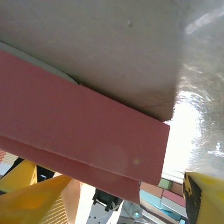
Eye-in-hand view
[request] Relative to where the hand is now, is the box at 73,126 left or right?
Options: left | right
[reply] left
